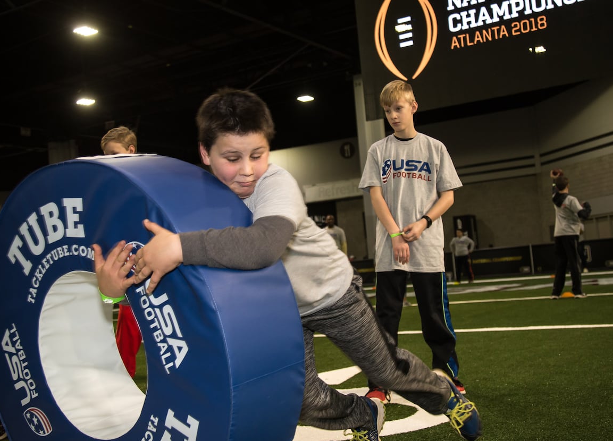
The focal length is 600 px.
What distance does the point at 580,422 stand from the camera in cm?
242

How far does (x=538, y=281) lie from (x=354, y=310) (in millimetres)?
9683

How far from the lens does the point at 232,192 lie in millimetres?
1788

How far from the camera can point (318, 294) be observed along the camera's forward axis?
6.24 feet

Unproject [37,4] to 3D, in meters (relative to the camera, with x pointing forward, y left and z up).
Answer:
(10.81, 4.74, 3.81)

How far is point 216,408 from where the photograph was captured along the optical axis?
4.79ft

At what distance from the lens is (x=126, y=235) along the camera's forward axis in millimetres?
1632

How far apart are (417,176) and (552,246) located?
12.1m

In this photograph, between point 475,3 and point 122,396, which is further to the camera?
point 475,3

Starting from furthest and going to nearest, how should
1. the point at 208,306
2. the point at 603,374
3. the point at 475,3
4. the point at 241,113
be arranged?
the point at 475,3
the point at 603,374
the point at 241,113
the point at 208,306

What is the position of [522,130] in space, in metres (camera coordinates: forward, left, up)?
(19.74, -7.22, 2.99)

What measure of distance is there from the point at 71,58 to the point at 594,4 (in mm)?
11377

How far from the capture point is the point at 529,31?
19.8 feet

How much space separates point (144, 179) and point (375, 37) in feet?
18.5

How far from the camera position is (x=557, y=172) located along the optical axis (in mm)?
7405

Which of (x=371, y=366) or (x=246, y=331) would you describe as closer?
(x=246, y=331)

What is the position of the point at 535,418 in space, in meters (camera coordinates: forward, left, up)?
(2.54, -0.98, -0.85)

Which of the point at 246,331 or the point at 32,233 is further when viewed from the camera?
the point at 32,233

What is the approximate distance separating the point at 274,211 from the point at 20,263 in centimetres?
89

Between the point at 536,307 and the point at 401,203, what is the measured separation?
4.07 m

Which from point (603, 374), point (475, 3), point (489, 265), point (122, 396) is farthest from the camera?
point (489, 265)

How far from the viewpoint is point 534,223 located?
64.6 feet

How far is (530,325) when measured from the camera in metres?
5.27
